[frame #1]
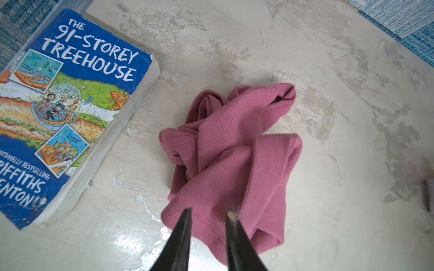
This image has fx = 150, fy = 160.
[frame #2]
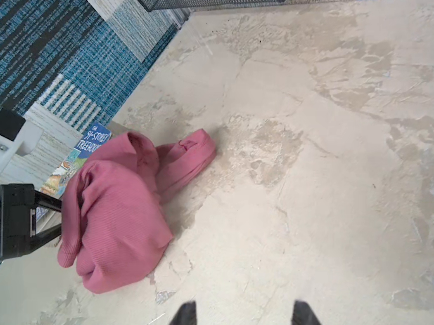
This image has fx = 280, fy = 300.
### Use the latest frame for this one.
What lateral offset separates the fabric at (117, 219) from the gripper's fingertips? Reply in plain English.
Around 134mm left.

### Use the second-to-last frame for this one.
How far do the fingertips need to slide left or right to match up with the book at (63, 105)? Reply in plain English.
Best guess: 156mm left.

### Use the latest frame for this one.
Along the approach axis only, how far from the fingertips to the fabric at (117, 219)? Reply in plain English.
Roughly 184mm ahead of the tips.

